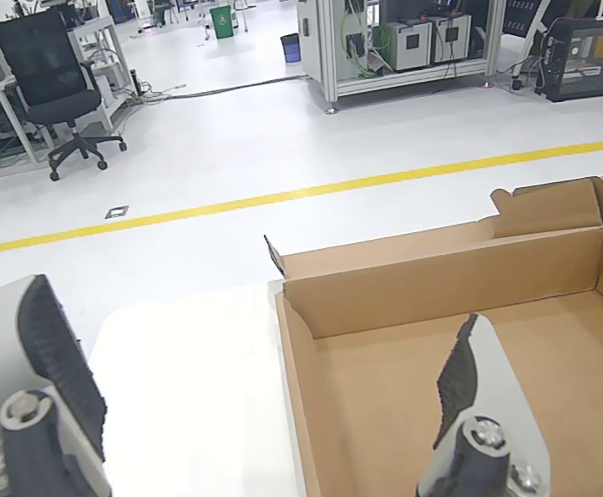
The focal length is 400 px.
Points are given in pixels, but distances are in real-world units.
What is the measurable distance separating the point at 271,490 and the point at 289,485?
14mm

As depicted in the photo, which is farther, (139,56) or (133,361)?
(139,56)

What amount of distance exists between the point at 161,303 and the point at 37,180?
9.892ft

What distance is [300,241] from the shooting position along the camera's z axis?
183.1 cm

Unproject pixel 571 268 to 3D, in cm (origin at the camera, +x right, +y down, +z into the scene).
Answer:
(26.1, 2.0, 40.7)

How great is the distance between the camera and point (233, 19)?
657.4 cm

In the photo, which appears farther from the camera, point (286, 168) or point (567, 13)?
point (567, 13)

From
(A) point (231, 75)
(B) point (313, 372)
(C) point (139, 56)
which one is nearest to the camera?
(B) point (313, 372)

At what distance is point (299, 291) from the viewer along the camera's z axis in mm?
387

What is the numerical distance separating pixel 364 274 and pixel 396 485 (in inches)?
7.25

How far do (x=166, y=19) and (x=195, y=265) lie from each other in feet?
20.276

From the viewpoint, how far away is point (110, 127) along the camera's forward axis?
3.300m

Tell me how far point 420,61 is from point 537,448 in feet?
11.015

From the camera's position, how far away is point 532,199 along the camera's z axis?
50.9 cm

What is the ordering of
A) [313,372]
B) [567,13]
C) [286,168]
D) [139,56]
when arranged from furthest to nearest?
1. [139,56]
2. [567,13]
3. [286,168]
4. [313,372]

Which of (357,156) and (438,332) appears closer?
(438,332)

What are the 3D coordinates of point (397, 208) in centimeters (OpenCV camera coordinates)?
(44.6, -18.4, 196.8)

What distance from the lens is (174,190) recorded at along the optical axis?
94.87 inches

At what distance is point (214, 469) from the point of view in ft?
0.992

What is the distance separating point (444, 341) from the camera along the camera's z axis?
381mm

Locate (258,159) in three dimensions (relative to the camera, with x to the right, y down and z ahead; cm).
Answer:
(-27.4, -55.7, 259.0)

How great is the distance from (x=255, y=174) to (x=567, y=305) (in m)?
2.147

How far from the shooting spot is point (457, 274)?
0.397 metres
